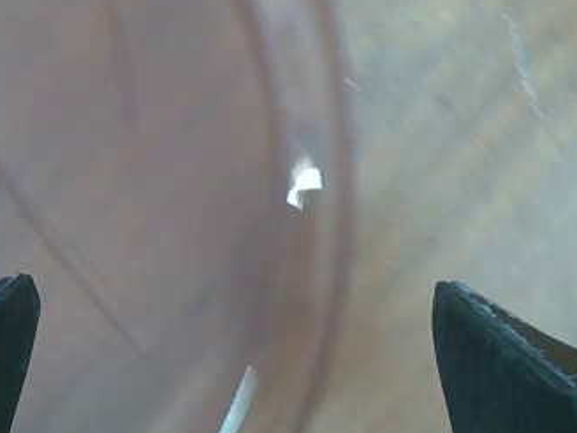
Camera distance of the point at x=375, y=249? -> Somewhere near 27 cm.
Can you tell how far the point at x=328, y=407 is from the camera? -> 27 cm.
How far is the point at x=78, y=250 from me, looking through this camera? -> Somewhere near 28 cm.
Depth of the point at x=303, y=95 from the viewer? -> Close to 27 cm.
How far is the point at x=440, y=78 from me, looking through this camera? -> 27 cm or so.
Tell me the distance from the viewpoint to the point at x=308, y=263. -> I'd say 27 cm.
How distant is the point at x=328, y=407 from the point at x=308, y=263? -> Roughly 6 cm in a straight line.
